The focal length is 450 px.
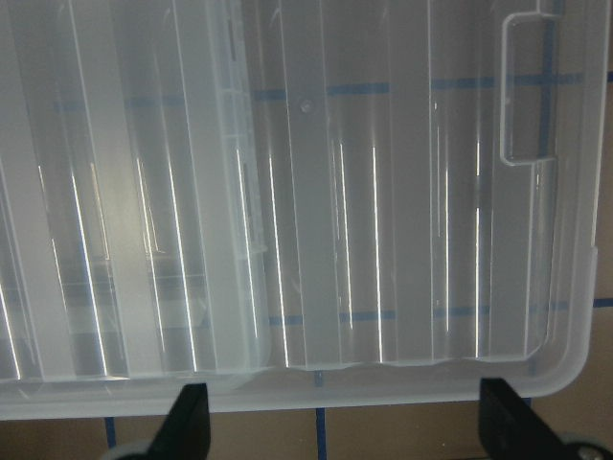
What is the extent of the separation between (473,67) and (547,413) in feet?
1.32

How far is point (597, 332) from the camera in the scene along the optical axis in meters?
0.50

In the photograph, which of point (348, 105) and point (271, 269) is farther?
point (271, 269)

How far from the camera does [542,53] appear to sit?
0.43 metres

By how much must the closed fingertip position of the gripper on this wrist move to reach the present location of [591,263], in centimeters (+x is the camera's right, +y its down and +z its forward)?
(16.1, -3.7, 11.2)

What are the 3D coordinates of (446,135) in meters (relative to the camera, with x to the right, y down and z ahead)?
(0.139, -0.095, 0.449)

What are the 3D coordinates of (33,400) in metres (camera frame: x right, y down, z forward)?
(-0.211, 0.130, 0.340)

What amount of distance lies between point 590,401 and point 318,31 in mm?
513

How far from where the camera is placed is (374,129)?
448 millimetres

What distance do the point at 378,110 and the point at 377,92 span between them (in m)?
0.02

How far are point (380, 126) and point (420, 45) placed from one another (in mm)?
85

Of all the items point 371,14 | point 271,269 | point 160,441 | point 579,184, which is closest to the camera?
point 160,441

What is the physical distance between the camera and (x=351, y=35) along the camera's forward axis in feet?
1.41

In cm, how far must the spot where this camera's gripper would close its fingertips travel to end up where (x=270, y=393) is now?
17.3

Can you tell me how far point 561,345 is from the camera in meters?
0.29

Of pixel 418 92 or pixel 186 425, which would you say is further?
pixel 418 92

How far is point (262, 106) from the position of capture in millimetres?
442

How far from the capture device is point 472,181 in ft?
1.51

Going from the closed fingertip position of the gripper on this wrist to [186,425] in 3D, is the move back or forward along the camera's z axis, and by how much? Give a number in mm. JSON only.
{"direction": "back", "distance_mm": 40}

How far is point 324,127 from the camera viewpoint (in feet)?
1.47

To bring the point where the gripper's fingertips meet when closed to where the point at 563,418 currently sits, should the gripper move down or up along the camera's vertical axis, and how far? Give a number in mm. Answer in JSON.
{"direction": "down", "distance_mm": 164}

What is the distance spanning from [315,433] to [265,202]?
28.1 centimetres

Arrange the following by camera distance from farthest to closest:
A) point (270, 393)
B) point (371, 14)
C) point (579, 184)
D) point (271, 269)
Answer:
1. point (271, 269)
2. point (371, 14)
3. point (270, 393)
4. point (579, 184)

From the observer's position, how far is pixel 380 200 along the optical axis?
0.46m

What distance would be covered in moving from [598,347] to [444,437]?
0.20 metres

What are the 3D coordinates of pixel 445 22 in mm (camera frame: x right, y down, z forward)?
(132, -199, 426)
